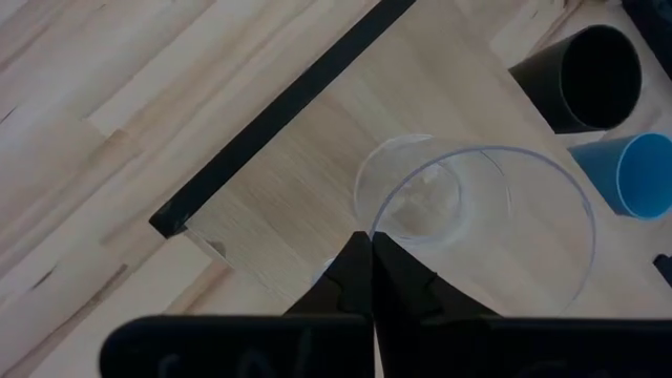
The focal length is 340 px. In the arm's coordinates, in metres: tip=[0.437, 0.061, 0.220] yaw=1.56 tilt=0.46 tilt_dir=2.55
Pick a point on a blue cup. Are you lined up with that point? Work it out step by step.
Blue cup: pixel (643, 150)
Spot straight below the gripper: (319, 232)
Offset right in the image ~ 0.330 m
Offset up in the image ~ 0.067 m
Image right, in the arm's axes = (cos(yaw), sin(yaw)) = (cos(1.56), sin(1.56)) = (0.011, 1.000)
Image up, in the arm's axes = (-sin(yaw), cos(yaw)) = (-1.000, 0.011)
Move = offset right * image right + offset up * image up = 0.330 * (0.011, 1.000) + 0.067 * (-1.000, 0.011) = (-0.063, 0.331) m
Target = tip + move = (0.437, 0.061) + (-0.063, 0.331) = (0.374, 0.392) m
Length of the move = sqrt((-0.063)**2 + 0.331**2) = 0.337 m
Lined up (within 0.02 m)? 0.337 >= 0.02, so no
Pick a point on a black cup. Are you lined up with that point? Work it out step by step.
Black cup: pixel (580, 79)
Spot straight below the gripper: (319, 232)
Offset right in the image ~ 0.241 m
Offset up in the image ~ 0.124 m
Image right, in the arm's axes = (cos(yaw), sin(yaw)) = (cos(1.56), sin(1.56)) = (0.011, 1.000)
Image up, in the arm's axes = (-sin(yaw), cos(yaw)) = (-1.000, 0.011)
Move = offset right * image right + offset up * image up = 0.241 * (0.011, 1.000) + 0.124 * (-1.000, 0.011) = (-0.121, 0.242) m
Target = tip + move = (0.437, 0.061) + (-0.121, 0.242) = (0.316, 0.303) m
Length of the move = sqrt((-0.121)**2 + 0.242**2) = 0.271 m
Lined up (within 0.02 m)? 0.271 >= 0.02, so no
